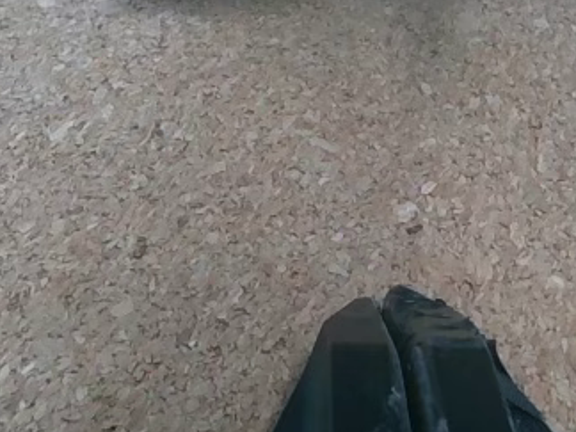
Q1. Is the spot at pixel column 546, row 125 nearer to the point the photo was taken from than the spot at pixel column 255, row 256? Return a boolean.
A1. false

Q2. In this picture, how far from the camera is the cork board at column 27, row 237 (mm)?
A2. about 114 mm

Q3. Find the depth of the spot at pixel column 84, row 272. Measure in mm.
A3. about 110 mm

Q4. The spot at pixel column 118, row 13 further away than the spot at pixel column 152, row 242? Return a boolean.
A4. true

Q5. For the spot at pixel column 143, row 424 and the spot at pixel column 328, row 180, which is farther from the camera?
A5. the spot at pixel column 328, row 180

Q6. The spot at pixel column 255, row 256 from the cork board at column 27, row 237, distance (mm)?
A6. about 36 mm

